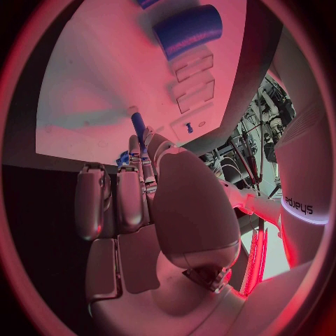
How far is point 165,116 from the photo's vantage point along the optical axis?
0.188 m

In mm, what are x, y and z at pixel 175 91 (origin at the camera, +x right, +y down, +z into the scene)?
(16, -95, 128)

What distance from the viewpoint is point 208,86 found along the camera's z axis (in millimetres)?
120

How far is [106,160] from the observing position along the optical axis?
256 mm

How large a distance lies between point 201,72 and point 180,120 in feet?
0.377

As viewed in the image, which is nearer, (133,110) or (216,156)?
(133,110)

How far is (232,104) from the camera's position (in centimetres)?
21.3

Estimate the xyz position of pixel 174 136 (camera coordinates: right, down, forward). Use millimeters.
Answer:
(27, -73, 273)

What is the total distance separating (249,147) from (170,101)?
0.801 metres

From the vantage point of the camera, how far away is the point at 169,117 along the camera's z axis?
19.4 centimetres

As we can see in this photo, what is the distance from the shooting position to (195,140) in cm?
37.6

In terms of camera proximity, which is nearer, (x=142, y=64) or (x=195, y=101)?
(x=142, y=64)

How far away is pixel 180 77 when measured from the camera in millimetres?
105

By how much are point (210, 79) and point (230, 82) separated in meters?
0.081

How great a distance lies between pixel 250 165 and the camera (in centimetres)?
59.4

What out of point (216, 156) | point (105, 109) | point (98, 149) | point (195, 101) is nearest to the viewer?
point (105, 109)
